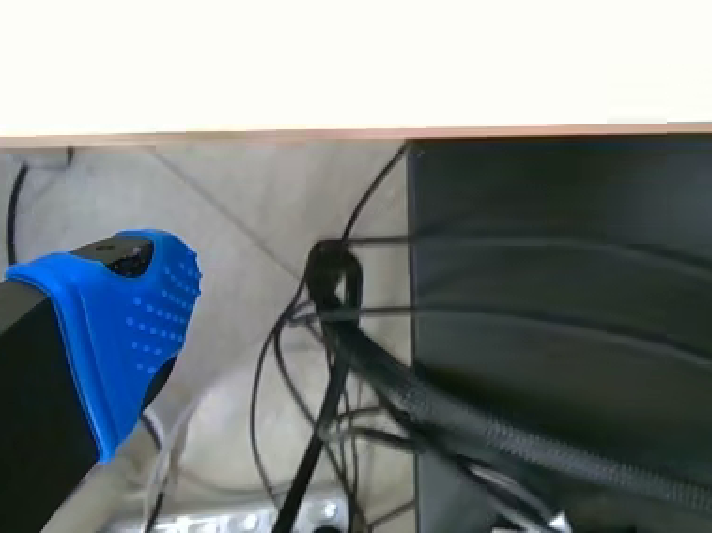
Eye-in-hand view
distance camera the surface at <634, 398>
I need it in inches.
13.5in or so.

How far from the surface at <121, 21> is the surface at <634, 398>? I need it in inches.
12.0in or so.

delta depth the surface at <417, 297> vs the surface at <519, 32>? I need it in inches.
The surface at <417, 297> is farther by 9.3in.

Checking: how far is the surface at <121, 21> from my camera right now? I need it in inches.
About 4.1in from the camera.

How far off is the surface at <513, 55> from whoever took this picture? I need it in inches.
Maybe 4.1in.

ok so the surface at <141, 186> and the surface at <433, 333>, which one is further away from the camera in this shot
My answer is the surface at <141, 186>.

